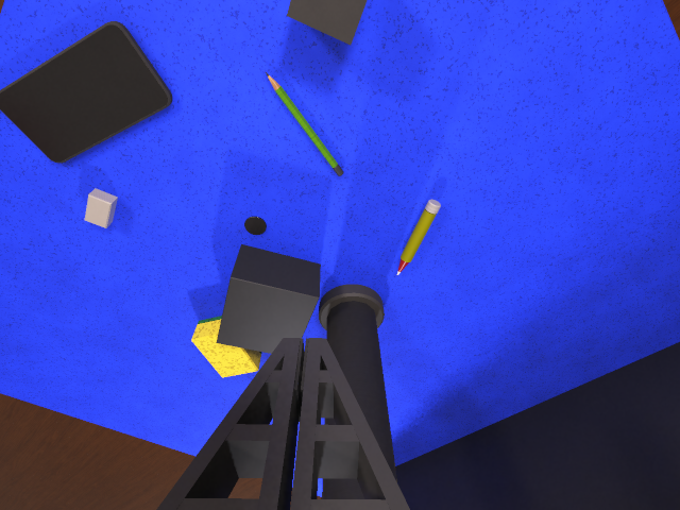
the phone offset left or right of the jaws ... Left: 22.0 cm.
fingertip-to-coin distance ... 33.6 cm.
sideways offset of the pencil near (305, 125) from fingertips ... Left: 2.5 cm.
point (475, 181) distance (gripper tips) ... 34.7 cm.
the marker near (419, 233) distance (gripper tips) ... 33.4 cm.
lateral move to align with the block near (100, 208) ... Left: 24.8 cm.
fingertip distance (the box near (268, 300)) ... 31.8 cm.
